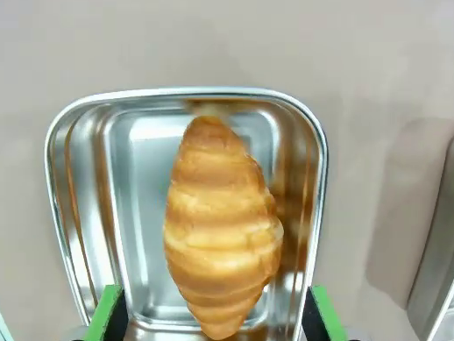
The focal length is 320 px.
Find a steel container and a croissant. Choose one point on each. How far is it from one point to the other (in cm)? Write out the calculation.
Steel container: pixel (78, 215), depth ≈ 15.9 cm
Croissant: pixel (220, 227), depth ≈ 15.5 cm
Gap in the image plane ≈ 7.6 cm
Depth gap = 15.9 - 15.5 = 0.4 cm
Total distance = sqrt(gap in the image plane^2 + depth gap^2) = sqrt(7.6^2 + 0.4^2) = 7.6 cm
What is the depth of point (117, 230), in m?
0.200
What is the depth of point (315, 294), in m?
0.119
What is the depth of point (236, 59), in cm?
16.6
